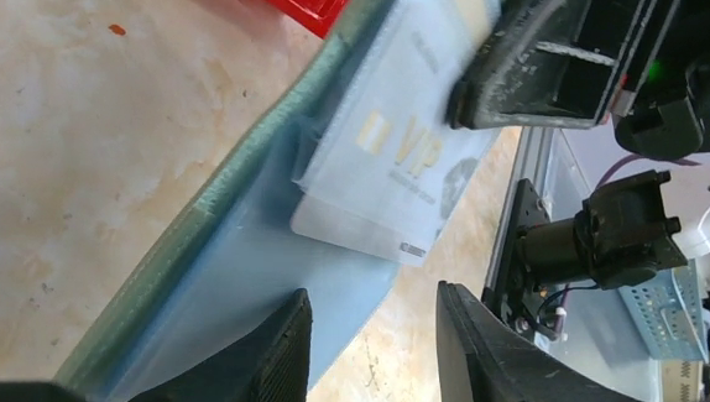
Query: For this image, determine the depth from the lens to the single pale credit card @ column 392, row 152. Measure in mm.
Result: It's about 131 mm away.
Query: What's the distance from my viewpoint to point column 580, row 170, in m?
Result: Depth: 0.812 m.
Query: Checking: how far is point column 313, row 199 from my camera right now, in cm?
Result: It's roughly 11.4 cm from the lens.
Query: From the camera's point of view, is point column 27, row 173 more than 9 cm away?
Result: yes
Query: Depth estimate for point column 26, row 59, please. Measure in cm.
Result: Around 21.2 cm.
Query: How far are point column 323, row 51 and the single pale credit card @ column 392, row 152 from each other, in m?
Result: Roughly 0.032 m.
